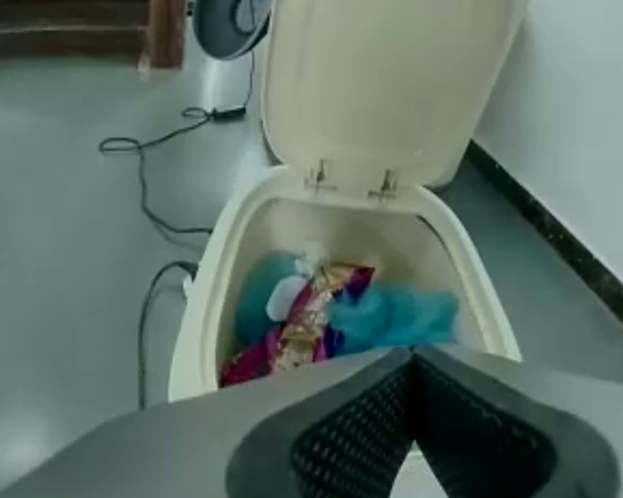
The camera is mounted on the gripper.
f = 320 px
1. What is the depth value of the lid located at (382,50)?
Around 232 millimeters
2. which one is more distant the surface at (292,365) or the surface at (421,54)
The surface at (292,365)
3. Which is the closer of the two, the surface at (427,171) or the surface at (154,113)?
The surface at (427,171)
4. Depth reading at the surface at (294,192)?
Around 318 millimeters
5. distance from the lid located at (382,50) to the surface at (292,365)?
Around 286 millimeters
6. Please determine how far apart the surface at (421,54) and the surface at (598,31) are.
Around 972 millimeters
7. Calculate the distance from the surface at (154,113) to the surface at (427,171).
Around 1230 millimeters
